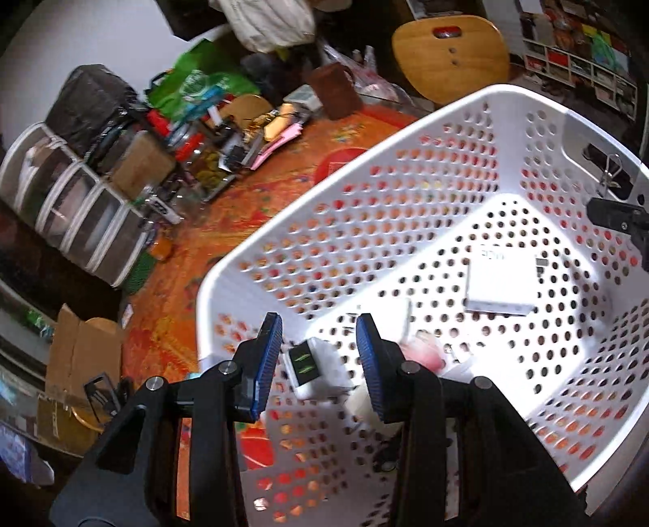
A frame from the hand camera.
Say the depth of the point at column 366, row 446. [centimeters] approx. 15.9 centimeters
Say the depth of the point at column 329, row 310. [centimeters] approx. 24.4 centimeters
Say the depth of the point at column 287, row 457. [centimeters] approx. 11.9 centimeters
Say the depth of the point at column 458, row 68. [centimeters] approx. 56.9 centimeters
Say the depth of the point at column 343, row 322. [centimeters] approx. 23.4 centimeters
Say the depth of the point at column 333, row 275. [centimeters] approx. 21.8 centimeters
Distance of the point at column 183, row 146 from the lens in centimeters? approx. 49.9 centimeters
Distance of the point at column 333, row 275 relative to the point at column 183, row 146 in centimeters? approx. 51.9 centimeters
